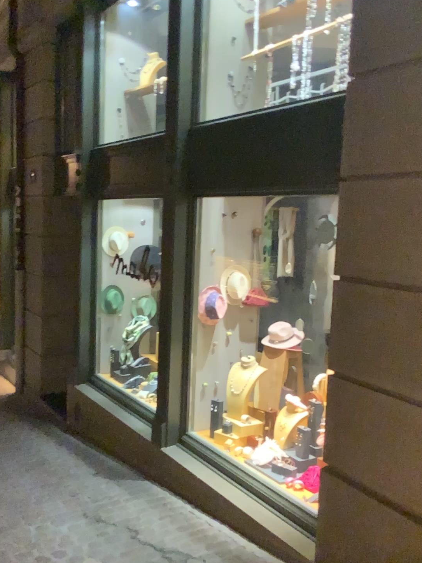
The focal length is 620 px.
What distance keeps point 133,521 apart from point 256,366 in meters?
1.46

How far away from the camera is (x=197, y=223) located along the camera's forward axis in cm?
465

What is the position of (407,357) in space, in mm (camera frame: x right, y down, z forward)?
(829, 321, 2621)

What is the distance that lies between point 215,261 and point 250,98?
128 cm

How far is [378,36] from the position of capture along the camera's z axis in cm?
273

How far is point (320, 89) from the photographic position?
12.4 ft

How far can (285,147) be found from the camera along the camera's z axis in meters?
3.58

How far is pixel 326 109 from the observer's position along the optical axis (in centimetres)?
332

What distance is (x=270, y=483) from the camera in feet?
12.6

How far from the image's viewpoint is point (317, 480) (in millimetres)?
3629

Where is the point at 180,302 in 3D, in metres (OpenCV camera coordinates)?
(-0.23, 0.16, 4.63)

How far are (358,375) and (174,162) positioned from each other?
2.23m

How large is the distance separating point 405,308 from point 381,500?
876 mm

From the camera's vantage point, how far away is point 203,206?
184 inches

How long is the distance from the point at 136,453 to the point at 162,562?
1.49 m

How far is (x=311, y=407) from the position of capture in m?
4.43

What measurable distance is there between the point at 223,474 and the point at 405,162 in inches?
98.1

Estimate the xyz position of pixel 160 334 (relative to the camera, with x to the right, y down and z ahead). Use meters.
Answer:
(-0.38, 0.40, 4.64)
